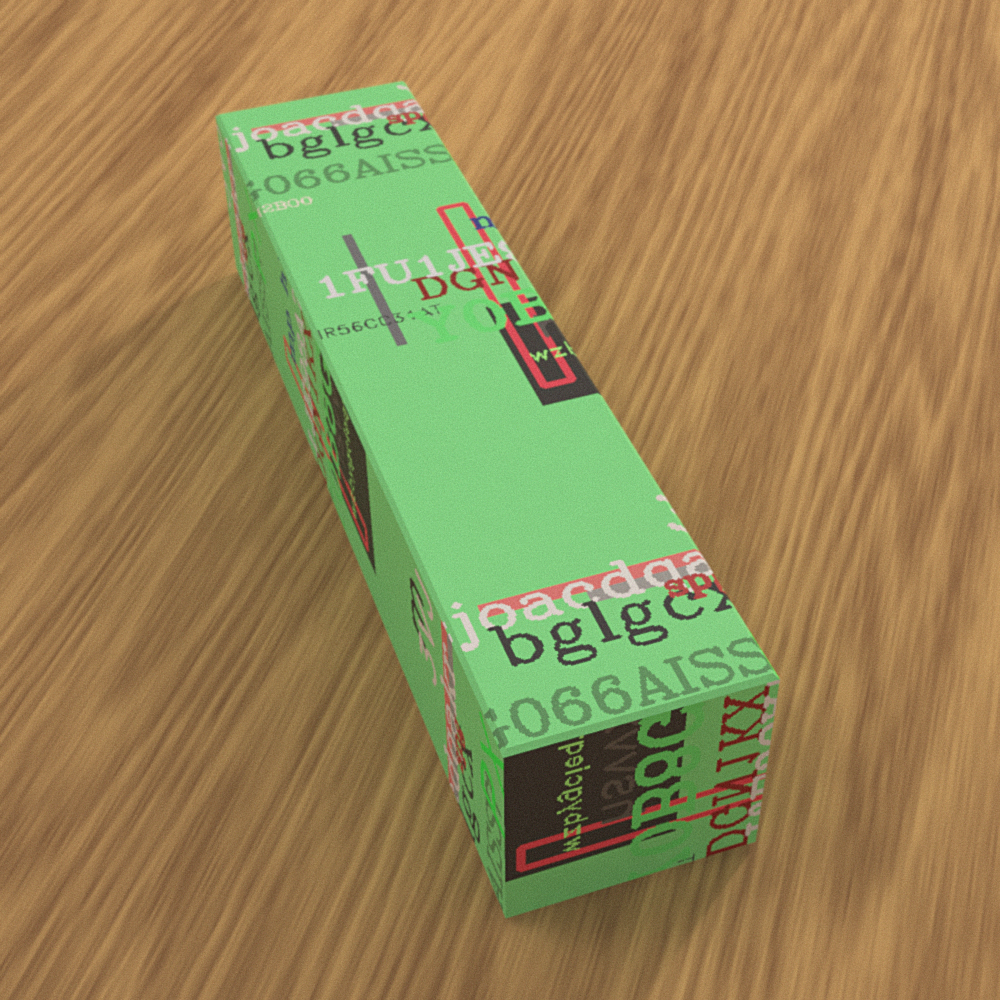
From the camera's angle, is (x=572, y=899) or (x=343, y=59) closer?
(x=572, y=899)

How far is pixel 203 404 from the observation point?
347 millimetres

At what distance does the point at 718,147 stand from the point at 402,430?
17.2 centimetres

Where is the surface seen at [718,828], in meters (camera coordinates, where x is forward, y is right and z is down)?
(0.260, 0.033, 0.050)

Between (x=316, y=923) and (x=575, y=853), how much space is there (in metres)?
0.041

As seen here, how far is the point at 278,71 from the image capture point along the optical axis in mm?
448

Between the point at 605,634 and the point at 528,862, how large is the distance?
35 mm

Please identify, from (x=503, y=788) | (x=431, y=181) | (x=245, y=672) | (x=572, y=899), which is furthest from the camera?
(x=431, y=181)

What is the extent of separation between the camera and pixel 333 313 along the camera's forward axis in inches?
11.94

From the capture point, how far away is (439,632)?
253 millimetres

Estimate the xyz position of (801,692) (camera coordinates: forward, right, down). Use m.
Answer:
(0.289, 0.051, 0.032)

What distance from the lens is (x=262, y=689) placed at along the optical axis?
0.291 metres

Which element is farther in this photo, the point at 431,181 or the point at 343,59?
the point at 343,59

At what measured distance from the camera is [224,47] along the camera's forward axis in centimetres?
45.8

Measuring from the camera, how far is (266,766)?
0.279 metres

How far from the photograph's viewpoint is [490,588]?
0.253 meters

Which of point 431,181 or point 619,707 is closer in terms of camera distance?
point 619,707

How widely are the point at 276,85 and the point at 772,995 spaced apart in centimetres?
28.2

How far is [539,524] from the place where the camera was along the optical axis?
10.34 inches

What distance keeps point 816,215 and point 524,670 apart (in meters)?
0.192

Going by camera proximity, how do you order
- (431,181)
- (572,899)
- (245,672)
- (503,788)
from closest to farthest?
(503,788), (572,899), (245,672), (431,181)

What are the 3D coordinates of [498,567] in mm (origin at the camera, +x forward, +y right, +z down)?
(256, 0, 10)

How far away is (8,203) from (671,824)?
0.237 m
